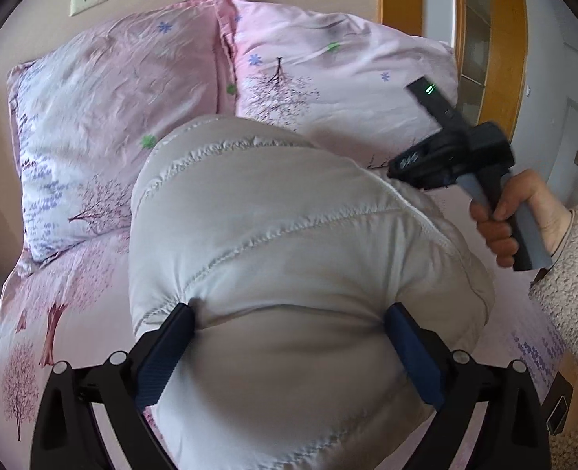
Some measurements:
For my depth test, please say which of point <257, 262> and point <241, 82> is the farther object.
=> Point <241, 82>
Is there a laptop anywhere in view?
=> No, none visible
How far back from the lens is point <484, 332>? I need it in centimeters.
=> Around 18.0 cm
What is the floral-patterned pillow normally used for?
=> Resting your head
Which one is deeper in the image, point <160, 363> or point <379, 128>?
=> Point <379, 128>
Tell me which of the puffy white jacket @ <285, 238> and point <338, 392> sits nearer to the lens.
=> Point <338, 392>
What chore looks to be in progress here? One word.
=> Folding
